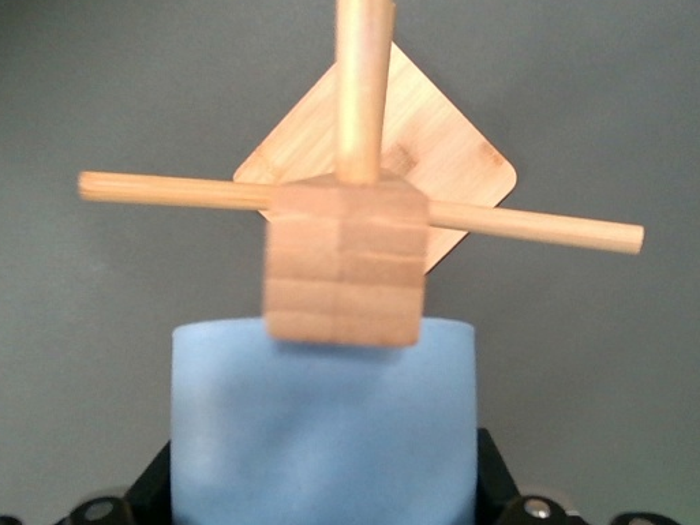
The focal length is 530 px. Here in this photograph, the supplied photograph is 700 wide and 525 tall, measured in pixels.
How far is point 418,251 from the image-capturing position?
9.1 centimetres

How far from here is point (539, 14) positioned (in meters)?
0.380

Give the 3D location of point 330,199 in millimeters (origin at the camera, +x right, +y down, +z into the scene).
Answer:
(-3, -11, 91)

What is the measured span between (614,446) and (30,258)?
0.520 metres

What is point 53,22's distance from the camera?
0.395m

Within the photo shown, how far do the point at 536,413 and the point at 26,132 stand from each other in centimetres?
47.4

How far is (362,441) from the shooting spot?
102 millimetres

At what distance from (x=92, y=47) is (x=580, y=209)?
39.3 cm

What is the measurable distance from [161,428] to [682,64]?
0.512 meters

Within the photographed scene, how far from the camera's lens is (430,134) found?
39.5cm

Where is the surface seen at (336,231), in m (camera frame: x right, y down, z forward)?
(-0.002, -0.005, 0.091)

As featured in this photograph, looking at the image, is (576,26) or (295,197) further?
(576,26)

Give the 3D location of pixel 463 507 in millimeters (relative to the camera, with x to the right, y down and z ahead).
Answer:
(24, 53, 112)

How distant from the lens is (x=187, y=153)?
0.412 metres

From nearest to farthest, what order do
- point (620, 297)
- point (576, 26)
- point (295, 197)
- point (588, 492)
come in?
1. point (295, 197)
2. point (576, 26)
3. point (620, 297)
4. point (588, 492)

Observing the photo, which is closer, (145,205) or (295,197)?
(295,197)

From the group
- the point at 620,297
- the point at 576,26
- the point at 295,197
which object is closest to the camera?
the point at 295,197

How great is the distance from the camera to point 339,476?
0.331ft

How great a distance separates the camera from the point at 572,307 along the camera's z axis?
426 millimetres

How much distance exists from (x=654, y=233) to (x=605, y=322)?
0.080m

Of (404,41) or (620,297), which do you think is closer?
(404,41)

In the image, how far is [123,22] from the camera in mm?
393

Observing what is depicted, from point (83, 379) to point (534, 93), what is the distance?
17.26 inches
